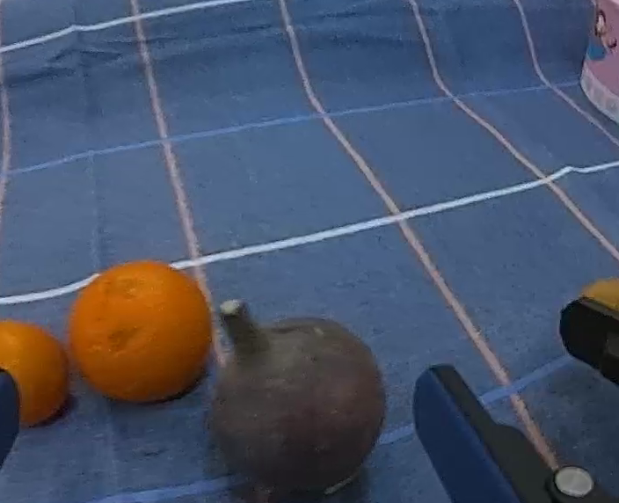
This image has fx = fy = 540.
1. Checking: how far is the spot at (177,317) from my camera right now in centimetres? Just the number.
15.4
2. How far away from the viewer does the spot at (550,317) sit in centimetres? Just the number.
19.7
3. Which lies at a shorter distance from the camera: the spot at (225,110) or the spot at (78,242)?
spot at (78,242)
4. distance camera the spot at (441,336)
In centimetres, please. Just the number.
19.1
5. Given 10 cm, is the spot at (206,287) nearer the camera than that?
no
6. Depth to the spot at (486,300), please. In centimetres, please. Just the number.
20.3
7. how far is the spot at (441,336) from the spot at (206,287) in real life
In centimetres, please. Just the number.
9.0
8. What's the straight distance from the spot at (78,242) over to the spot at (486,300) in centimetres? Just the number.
17.0
